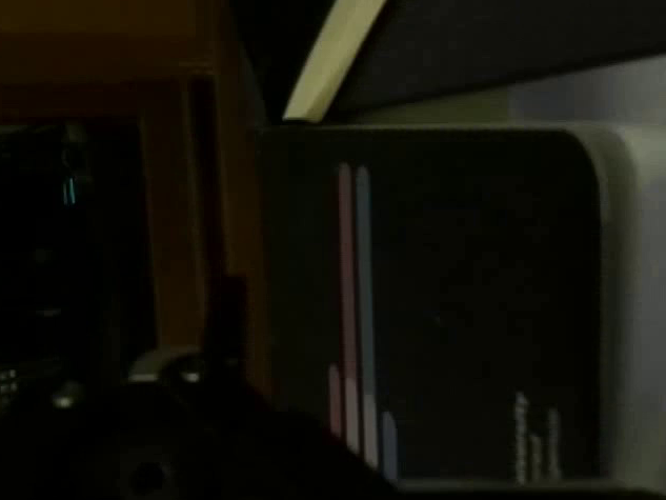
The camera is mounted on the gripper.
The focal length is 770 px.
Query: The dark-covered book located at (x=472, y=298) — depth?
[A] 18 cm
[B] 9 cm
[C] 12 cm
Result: A
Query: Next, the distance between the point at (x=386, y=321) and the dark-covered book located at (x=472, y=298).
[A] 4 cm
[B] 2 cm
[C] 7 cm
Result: A
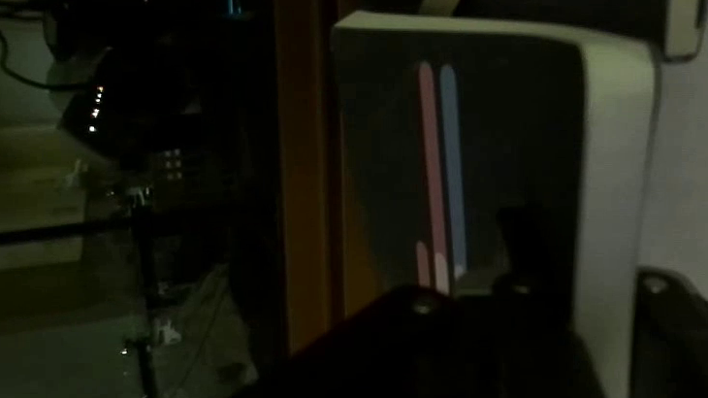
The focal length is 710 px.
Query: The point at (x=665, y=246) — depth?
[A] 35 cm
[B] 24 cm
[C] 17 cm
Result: A
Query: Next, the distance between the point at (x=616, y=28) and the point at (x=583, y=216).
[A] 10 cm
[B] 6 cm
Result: B
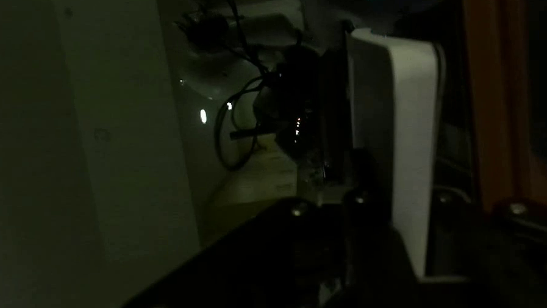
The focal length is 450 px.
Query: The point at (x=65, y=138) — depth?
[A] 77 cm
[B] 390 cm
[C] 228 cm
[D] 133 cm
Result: B
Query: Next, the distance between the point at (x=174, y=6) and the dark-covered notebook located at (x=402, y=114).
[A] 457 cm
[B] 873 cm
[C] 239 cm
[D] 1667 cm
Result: A
